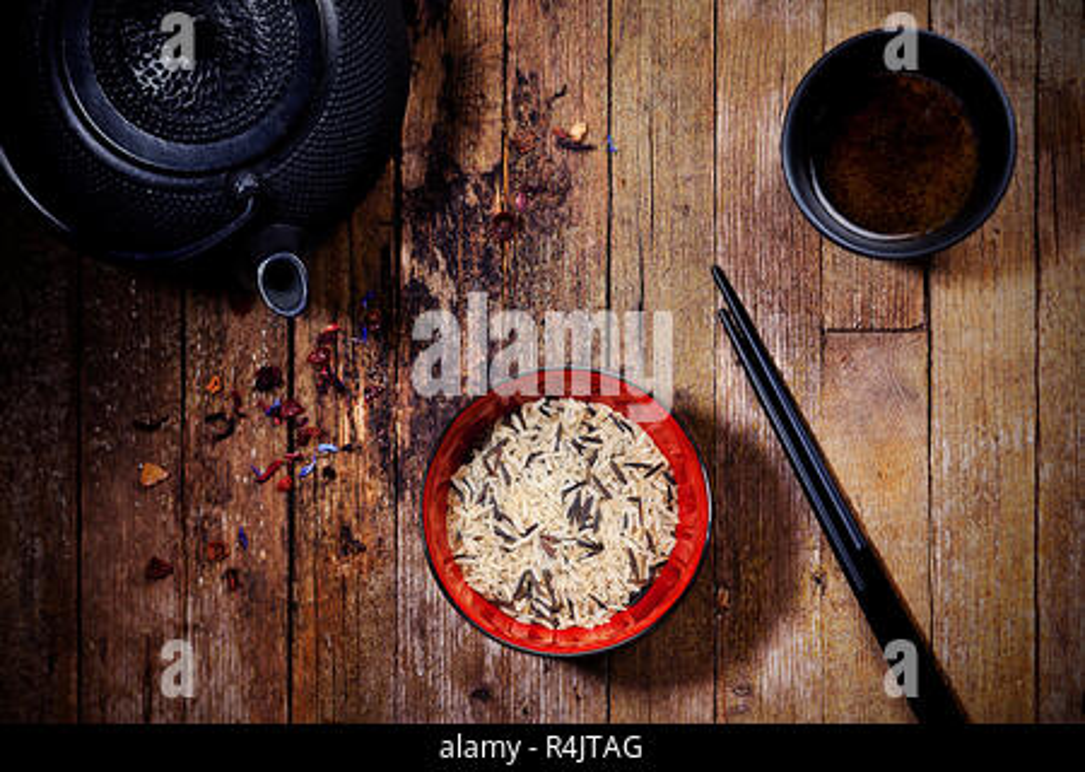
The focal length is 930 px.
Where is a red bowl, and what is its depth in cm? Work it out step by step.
Position in the image: (666, 577)
Edges: (440, 445), (695, 575)
Size in the image = sqrt((695 - 440)**2 + (575 - 445)**2) = 286 px
Physical size ~ 11.3 cm
Distance from the camera = focal length * physical size / size in the image = 930 * 11.3 / 286 = 36.7 cm
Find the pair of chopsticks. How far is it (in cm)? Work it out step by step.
Position in the image: (837, 522)
Edges: (712, 271), (943, 720)
Size in the image = sqrt((943 - 712)**2 + (720 - 271)**2) = 505 px
Physical size ~ 20.3 cm
Distance from the camera = focal length * physical size / size in the image = 930 * 20.3 / 505 = 37.4 cm
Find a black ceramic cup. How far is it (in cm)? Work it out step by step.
Position in the image: (835, 100)
Edges: (782, 141), (1016, 136)
Size in the image = sqrt((1016 - 782)**2 + (141 - 136)**2) = 234 px
Physical size ~ 9.1 cm
Distance from the camera = focal length * physical size / size in the image = 930 * 9.1 / 234 = 36.2 cm
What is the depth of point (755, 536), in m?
0.39
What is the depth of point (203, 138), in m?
0.32
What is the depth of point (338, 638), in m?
0.40
